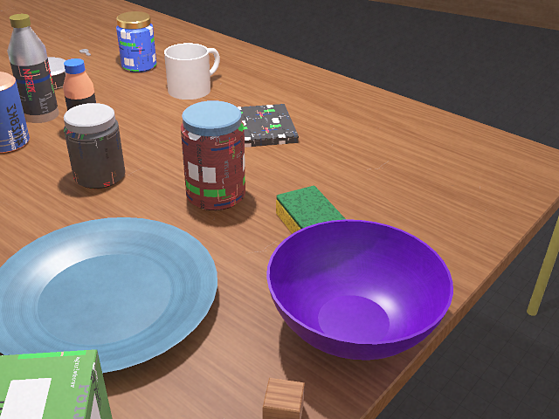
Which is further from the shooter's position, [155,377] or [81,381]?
[155,377]

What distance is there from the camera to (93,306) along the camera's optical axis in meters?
0.727

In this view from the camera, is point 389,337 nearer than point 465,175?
Yes

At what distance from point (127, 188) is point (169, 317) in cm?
28.7

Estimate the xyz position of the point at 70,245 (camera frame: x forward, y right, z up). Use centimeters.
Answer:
(80.3, -26.4, -4.6)

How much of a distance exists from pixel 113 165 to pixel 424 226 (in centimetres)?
44.7

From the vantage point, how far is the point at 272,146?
1.039 meters

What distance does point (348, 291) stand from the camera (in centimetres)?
75.2

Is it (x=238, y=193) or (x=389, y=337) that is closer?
(x=389, y=337)

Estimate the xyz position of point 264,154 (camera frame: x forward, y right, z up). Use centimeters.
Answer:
(101.8, -2.4, 8.9)

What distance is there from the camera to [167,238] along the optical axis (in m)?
0.812

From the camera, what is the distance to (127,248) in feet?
2.654

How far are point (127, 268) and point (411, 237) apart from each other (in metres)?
0.344

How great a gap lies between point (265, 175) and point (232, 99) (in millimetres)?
270

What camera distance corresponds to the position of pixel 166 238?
81.2cm

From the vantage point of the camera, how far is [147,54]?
4.095 ft

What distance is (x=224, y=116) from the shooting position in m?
0.835
